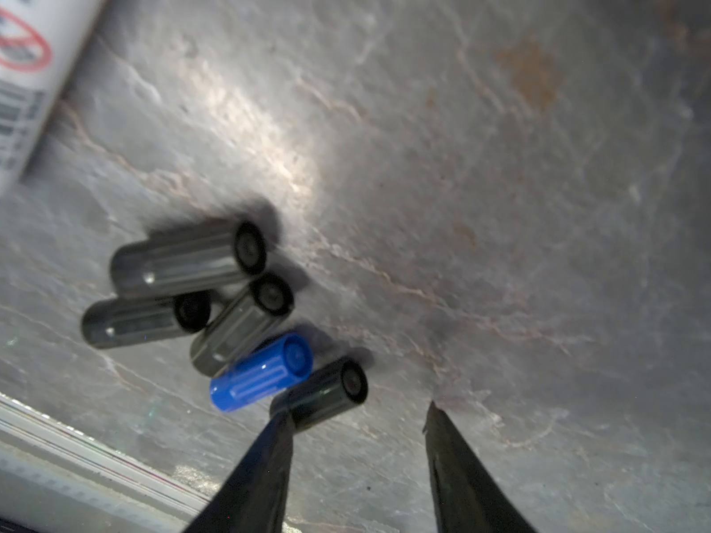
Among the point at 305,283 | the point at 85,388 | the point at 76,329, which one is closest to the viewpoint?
the point at 305,283

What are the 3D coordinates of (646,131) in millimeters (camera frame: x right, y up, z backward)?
(48, 21, -48)

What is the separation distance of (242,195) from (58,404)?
0.16m

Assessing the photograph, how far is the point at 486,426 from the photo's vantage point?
0.10 metres

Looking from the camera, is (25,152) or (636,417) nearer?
(25,152)

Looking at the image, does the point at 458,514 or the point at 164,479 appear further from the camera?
the point at 164,479

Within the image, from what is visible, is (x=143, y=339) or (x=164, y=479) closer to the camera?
(x=143, y=339)

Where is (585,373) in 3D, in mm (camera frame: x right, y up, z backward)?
(64, -28, -83)

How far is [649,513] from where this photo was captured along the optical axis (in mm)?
123

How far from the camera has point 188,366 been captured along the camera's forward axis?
0.366 ft

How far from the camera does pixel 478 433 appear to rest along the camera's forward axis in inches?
4.26

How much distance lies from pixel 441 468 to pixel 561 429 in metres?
0.05

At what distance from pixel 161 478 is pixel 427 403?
0.20 meters

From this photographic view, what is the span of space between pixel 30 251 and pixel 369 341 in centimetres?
10.3

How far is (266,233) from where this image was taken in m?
0.07

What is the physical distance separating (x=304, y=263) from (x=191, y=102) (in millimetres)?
39

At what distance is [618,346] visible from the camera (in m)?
0.08

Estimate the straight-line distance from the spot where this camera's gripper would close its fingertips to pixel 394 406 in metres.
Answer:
0.02

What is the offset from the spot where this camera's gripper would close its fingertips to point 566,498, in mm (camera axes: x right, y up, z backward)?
(87, -42, -30)

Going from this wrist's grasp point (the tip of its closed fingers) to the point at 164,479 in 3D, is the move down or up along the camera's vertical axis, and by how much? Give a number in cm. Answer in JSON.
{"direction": "down", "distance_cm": 8.4}

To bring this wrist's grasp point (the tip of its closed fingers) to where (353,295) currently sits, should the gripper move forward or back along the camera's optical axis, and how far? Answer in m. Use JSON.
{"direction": "back", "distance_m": 0.017}

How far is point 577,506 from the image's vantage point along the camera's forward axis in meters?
0.13

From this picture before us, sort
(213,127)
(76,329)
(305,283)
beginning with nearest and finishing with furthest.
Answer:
(213,127), (305,283), (76,329)

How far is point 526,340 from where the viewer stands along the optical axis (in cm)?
7.9

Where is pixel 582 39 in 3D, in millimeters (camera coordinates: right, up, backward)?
(34, 32, -43)

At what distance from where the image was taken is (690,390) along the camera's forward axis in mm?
81

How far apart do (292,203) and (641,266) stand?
76 mm
